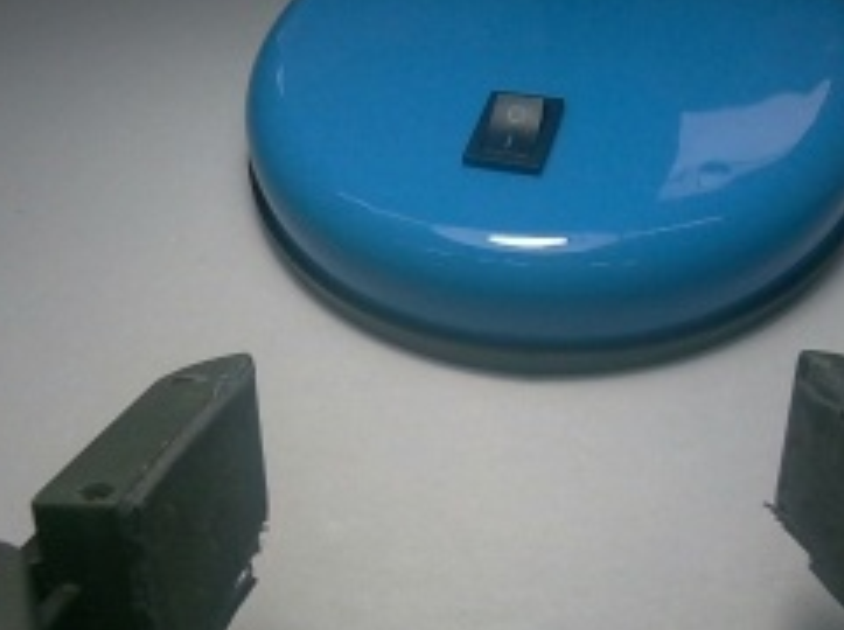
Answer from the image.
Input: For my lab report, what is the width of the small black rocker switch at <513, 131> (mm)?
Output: ~14 millimeters
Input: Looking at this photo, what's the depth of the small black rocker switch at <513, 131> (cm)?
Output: ~14.5 centimeters
